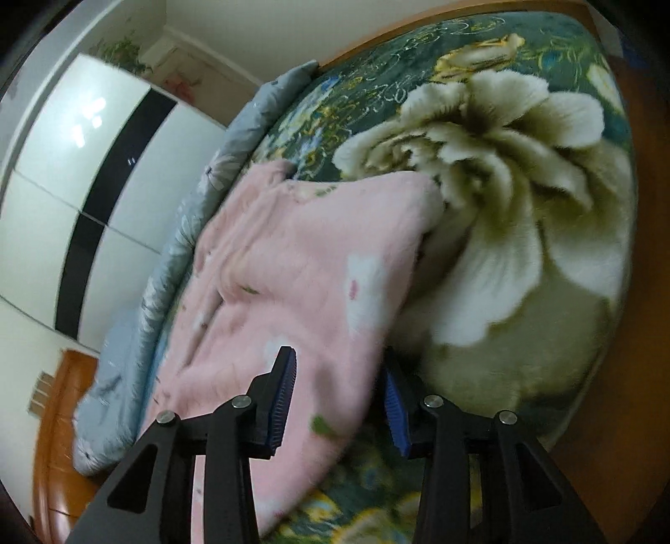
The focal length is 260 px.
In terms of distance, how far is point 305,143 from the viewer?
0.31 m

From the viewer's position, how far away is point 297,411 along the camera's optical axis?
0.406ft

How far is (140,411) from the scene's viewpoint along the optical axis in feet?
2.12

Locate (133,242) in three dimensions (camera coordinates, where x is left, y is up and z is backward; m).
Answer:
(1.456, 0.330, -1.433)

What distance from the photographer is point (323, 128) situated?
283 millimetres

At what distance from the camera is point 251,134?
1.793 ft

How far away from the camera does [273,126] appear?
55.1 centimetres

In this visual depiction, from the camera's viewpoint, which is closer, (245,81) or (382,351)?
(382,351)

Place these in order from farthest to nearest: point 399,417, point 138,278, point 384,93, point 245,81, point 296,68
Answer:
point 245,81 → point 138,278 → point 296,68 → point 384,93 → point 399,417

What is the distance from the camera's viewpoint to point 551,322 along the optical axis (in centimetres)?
7.7

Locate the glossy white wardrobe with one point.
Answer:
(63, 167)

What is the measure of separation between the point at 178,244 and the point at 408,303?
2.137 ft

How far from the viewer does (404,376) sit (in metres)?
0.09

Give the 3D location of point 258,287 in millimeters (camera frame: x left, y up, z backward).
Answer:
(58, 1, -190)

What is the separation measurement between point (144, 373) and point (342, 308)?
33.49 inches

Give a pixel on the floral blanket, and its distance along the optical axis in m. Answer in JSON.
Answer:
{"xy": [523, 209], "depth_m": 0.095}

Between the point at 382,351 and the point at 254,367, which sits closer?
the point at 382,351

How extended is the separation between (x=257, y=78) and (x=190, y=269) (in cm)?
302.0

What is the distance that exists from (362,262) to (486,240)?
0.204 ft
